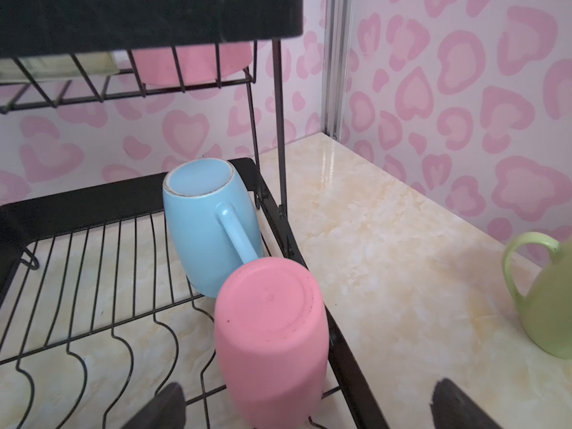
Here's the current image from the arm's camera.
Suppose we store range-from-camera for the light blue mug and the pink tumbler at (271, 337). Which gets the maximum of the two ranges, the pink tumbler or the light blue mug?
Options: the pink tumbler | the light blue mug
the light blue mug
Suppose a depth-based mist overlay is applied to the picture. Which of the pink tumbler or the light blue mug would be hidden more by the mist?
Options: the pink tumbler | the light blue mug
the light blue mug
